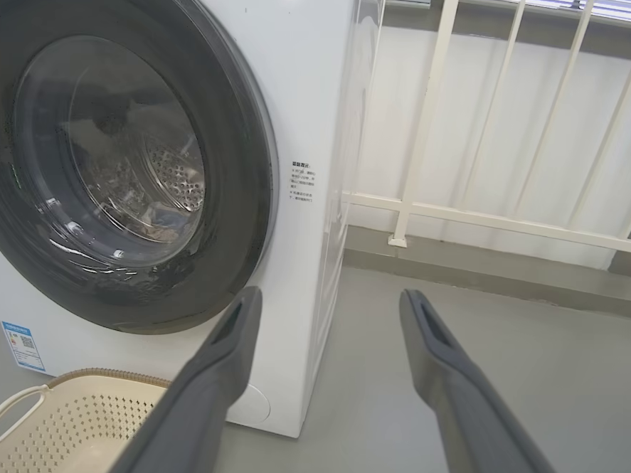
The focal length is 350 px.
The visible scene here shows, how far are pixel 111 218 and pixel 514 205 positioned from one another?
45.55 inches

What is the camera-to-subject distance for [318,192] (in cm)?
40.3

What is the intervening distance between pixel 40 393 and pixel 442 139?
1155 millimetres

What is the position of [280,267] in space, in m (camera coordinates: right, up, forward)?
(-0.045, -0.041, 0.450)

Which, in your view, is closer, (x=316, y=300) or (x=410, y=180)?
(x=316, y=300)

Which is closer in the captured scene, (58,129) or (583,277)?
(58,129)

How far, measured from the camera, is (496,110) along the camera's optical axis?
1.054m

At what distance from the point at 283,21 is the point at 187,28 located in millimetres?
92

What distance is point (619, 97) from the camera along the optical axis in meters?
0.960

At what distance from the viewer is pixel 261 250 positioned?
405 mm

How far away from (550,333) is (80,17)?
117.1 cm

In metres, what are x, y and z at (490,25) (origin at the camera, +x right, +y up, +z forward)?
(0.496, 0.597, 0.974)

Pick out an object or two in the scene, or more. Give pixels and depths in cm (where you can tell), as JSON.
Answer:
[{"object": "basket", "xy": [7, 429]}, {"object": "door", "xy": [250, 162], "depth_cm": 35.7}, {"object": "white railing", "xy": [504, 220], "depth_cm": 111.6}]

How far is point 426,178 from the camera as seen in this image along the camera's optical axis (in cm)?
118.2

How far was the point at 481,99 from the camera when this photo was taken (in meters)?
1.059

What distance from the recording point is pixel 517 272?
44.48 inches

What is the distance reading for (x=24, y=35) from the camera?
37.3 centimetres

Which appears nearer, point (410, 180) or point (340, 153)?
point (340, 153)
